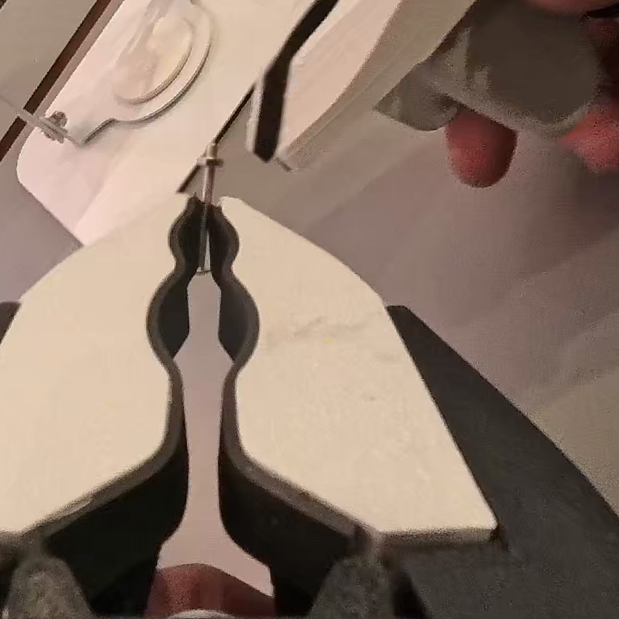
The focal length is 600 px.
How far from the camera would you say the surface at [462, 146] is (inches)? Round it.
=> 7 in from the camera.
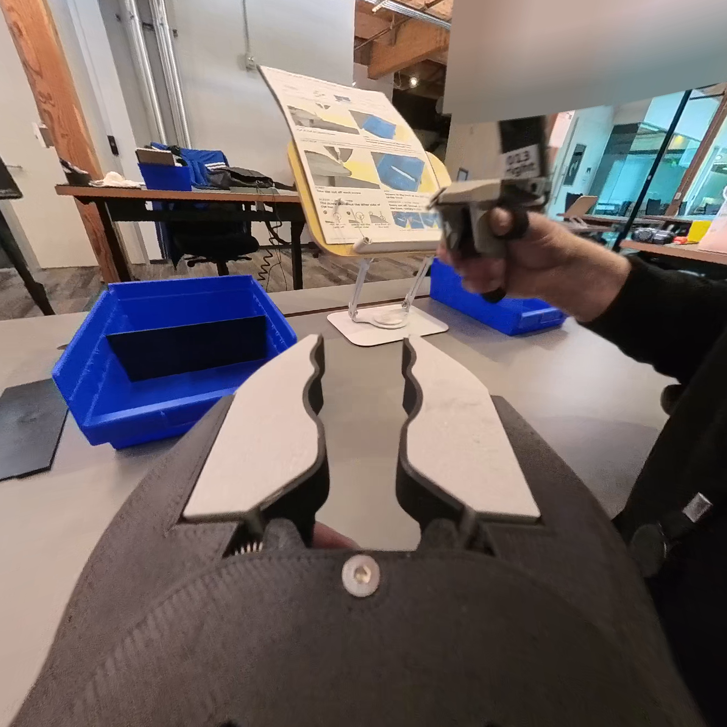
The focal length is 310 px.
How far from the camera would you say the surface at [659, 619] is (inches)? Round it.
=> 8 in from the camera.
